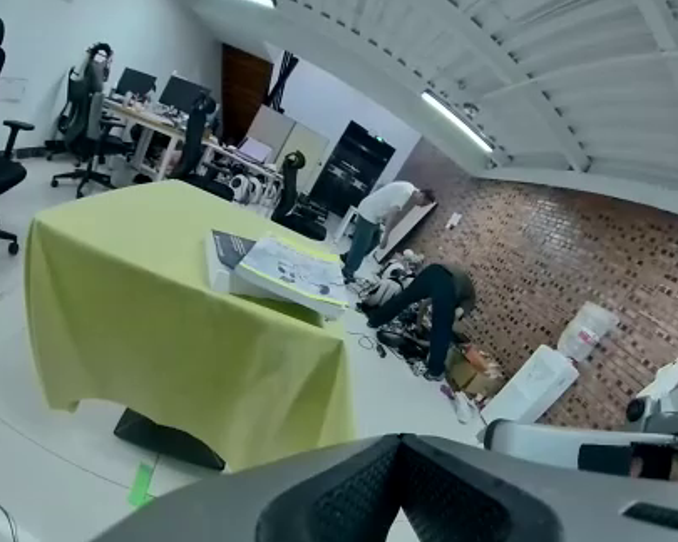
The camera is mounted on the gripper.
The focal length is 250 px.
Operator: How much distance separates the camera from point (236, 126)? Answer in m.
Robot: Approximately 6.16 m.
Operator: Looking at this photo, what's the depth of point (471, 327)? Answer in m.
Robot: 2.68 m or so.
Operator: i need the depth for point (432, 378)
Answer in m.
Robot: Looks like 1.93 m.
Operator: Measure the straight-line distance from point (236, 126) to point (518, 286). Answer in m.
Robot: The distance is about 7.08 m.
